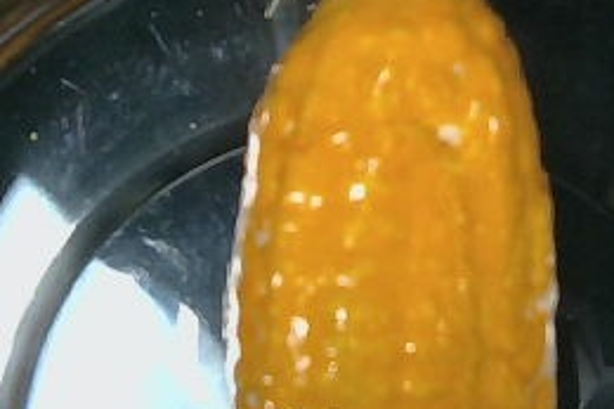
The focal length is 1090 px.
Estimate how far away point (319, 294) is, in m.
0.126
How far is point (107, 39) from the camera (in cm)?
17.3
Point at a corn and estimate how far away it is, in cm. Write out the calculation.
Pixel: (393, 244)
Edges: (232, 338), (551, 338)
Apparent size = 551 - 232 = 319 px
True size ~ 3.9 cm
Distance = focal length * true size / apparent size = 1090 * 3.9 / 319 = 13.3 cm
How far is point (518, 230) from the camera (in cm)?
13.0
